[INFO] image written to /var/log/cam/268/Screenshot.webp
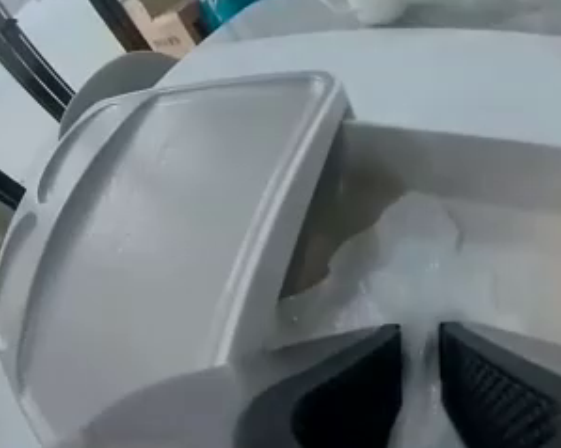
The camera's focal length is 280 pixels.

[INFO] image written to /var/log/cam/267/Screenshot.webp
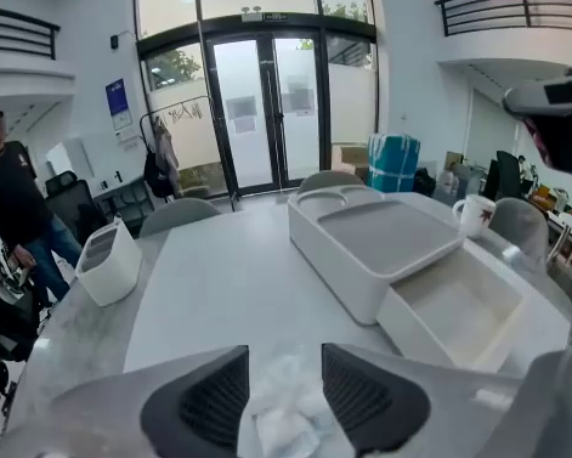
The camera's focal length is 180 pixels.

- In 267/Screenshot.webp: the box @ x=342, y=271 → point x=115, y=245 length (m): 0.41
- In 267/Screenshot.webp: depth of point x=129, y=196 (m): 2.06
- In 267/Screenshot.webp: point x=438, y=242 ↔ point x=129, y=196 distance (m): 3.02
